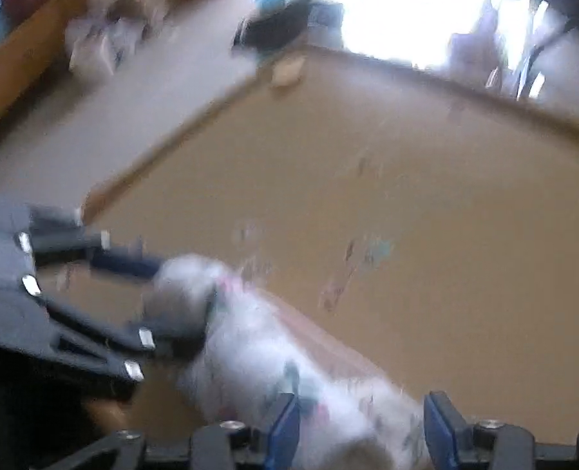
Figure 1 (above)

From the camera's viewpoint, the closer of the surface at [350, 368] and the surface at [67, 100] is the surface at [350, 368].
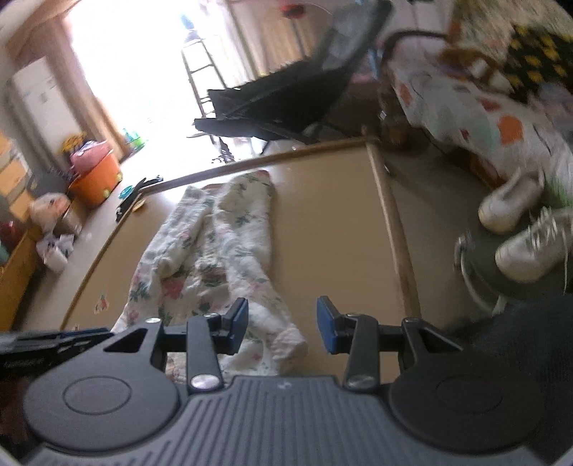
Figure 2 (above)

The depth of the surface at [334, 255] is 25.9cm.
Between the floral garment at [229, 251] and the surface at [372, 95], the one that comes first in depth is the floral garment at [229, 251].
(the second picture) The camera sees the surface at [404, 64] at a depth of 86.4cm.
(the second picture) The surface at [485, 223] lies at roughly 43.3cm from the camera.
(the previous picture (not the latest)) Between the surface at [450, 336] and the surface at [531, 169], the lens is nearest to the surface at [450, 336].
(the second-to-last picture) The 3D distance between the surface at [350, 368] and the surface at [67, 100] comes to 193.7cm.
